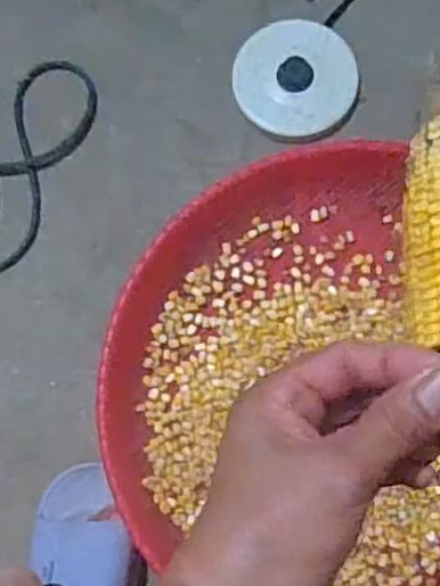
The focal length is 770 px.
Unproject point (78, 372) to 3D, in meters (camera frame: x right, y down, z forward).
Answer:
(-0.139, 0.080, 0.757)

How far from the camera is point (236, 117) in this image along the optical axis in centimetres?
79.3

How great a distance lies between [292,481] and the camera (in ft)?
0.853

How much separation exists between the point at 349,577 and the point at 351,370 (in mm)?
441

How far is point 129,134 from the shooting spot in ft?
2.630

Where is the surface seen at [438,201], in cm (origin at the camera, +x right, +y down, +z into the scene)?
(8.6, -3.5, 30.5)

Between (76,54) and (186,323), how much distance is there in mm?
304

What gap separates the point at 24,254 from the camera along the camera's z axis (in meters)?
0.778

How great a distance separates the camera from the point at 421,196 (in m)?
0.311

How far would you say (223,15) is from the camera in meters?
0.813

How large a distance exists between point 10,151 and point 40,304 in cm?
16.3

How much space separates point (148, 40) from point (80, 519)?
1.580 feet

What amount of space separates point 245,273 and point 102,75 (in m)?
0.256

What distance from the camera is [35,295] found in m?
0.769

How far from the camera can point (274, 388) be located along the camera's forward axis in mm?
293

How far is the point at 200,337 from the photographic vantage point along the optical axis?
0.741m

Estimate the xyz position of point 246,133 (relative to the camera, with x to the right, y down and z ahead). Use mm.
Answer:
(27, -158, 789)
